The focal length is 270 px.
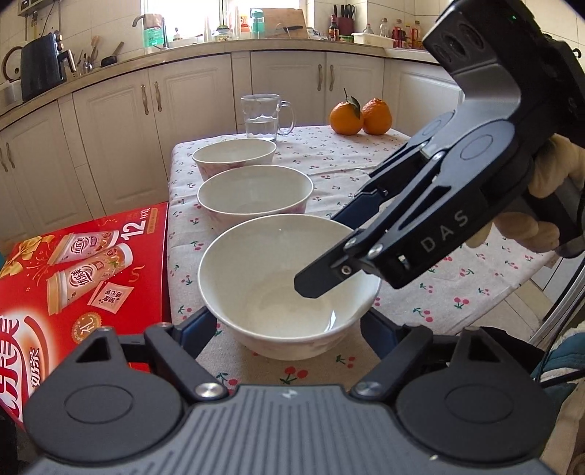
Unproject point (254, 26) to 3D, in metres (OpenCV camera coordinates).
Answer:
(-0.177, -1.112, 1.045)

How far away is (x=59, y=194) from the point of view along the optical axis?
0.97 meters

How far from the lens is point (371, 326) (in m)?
0.12

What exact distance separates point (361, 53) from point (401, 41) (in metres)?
0.48

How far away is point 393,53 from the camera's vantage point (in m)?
1.05

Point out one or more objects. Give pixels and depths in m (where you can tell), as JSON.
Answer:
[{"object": "glass mug", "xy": [263, 119]}, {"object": "red box", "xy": [84, 277], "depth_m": 0.259}]

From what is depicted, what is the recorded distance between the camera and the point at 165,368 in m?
0.07

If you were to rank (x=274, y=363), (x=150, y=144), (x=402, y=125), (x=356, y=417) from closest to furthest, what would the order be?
(x=356, y=417)
(x=274, y=363)
(x=150, y=144)
(x=402, y=125)

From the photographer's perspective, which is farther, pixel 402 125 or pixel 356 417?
pixel 402 125

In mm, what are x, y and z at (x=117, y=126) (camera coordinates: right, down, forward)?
(-757, -526, 940)

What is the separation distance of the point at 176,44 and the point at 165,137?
0.70 meters

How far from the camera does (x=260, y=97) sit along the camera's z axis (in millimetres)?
506

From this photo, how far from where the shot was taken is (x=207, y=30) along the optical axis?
113.6cm

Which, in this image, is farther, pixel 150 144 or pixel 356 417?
pixel 150 144

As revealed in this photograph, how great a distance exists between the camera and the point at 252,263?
7.50 inches

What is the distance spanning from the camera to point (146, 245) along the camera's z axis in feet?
0.99

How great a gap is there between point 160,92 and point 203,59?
0.23 metres

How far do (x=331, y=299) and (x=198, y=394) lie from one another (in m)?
0.13
